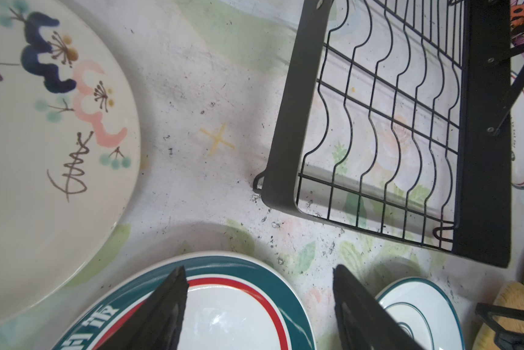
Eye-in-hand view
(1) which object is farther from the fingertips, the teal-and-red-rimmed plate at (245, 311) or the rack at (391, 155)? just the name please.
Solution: rack
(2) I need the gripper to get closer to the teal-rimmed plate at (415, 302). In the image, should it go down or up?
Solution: down
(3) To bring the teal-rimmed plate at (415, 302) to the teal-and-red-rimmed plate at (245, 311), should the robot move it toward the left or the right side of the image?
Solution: left
